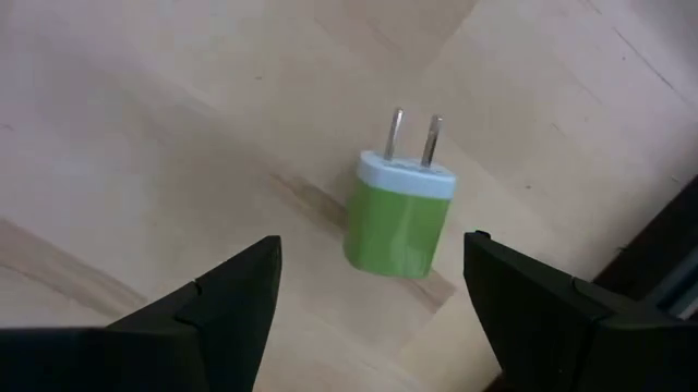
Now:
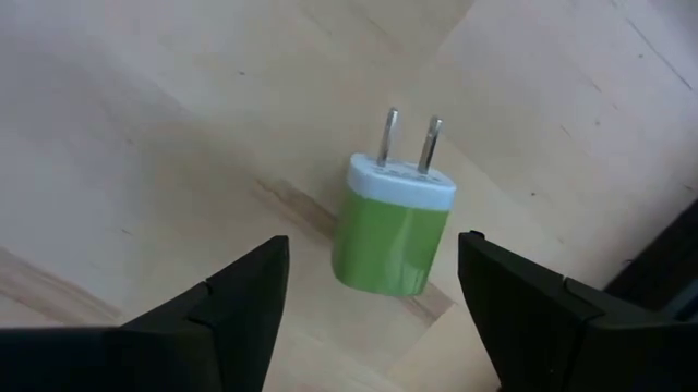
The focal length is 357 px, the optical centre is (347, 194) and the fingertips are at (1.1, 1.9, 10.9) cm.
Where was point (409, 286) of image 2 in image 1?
[414, 270]
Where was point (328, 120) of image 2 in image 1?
[339, 119]
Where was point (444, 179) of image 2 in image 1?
[445, 171]
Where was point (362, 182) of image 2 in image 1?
[371, 175]
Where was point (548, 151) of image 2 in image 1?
[540, 147]
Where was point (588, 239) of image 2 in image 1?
[581, 227]
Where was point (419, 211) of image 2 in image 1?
[422, 200]
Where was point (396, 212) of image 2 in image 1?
[401, 201]
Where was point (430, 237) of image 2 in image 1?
[433, 224]
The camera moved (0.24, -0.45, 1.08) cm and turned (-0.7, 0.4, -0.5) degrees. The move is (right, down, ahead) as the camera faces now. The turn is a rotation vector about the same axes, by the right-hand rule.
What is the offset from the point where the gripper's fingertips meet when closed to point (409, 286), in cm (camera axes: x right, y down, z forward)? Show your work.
Same point in image 1: (414, 270)
Lens distortion: small
Corrected for the turn = (414, 270) rotated by (0.7, -0.4, 0.5) degrees = (411, 266)
Parallax in y = 266 − 286 = -20 px
Pixels from centre = 266 − 194 = 72 px
Depth = (focal length × move down − pixels from centre × move ahead) / parallax = (357 × (-0.45) − 72 × 1.08) / (-20) = (-160.65 − 77.76) / (-20) = -238.41 / (-20) = 11.9 cm
Right of the camera = (x − centre x) × depth / focal length = (409 − 347) × 11.9 / 357 = 2.1 cm
Down from the camera = (y − centre y) × depth / focal length = (286 − 194) × 11.9 / 357 = 3.1 cm
Offset = (right, down, depth) − fingertips = (2.1, 3.1, 11.9) − (1.1, 1.9, 10.9) = (1.0, 1.2, 1.0) cm
Would closing now pinch that exact spot? maybe
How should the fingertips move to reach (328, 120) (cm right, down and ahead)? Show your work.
Same point in image 1: (339, 119)
Lens distortion: small
Corrected for the turn = (339, 119) rotated by (0.7, -0.4, 0.5) degrees = (337, 114)
Parallax in x = 337 − 328 = 9 px, too small to triangulate
Estimated depth ≈ 12.2 cm
Right of the camera = (x − centre x) × depth / focal length = (328 − 347) × 12.2 / 357 = -0.6 cm
Down from the camera = (y − centre y) × depth / focal length = (120 − 194) × 12.2 / 357 = -2.5 cm
Offset = (right, down, depth) − fingertips = (-0.6, -2.5, 12.2) − (1.1, 1.9, 10.9) = (-1.7, -4.4, 1.3) cm
Would closing now pinch that exact spot? no
